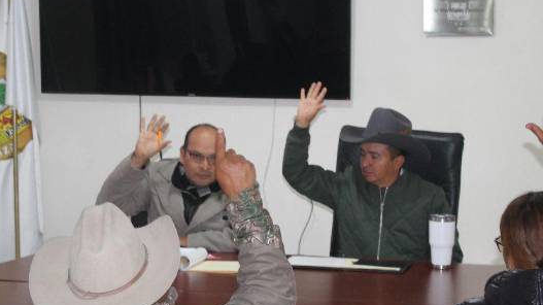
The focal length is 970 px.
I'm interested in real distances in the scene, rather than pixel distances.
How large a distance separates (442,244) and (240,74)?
217 cm

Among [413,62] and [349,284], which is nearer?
[349,284]

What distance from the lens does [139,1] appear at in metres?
5.51

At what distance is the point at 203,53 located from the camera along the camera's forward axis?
5.43 metres

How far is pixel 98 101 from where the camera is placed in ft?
18.8

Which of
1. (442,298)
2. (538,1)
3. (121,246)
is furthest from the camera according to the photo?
(538,1)

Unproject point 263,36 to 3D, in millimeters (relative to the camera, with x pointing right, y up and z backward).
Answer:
(-46, 636, -5343)

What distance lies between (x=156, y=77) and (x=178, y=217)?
5.25ft

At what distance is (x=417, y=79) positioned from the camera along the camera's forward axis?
17.2ft

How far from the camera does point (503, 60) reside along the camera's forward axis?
5139mm

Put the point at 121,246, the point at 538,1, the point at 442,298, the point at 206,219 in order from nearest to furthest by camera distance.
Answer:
the point at 121,246
the point at 442,298
the point at 206,219
the point at 538,1

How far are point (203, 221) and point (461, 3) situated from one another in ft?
6.55

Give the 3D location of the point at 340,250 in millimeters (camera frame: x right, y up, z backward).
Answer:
(286, -408, -4019)

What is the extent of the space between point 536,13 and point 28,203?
9.85ft

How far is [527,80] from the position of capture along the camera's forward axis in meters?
5.12

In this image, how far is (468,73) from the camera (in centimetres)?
518

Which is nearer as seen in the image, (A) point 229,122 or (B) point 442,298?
(B) point 442,298

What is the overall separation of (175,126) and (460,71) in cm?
163

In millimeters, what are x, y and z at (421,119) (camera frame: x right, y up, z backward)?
(805, 179, -5238)

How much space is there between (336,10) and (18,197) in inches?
81.9

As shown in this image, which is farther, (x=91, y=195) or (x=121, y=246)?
(x=91, y=195)

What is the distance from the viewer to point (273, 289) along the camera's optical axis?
189cm

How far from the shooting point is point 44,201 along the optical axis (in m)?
5.86
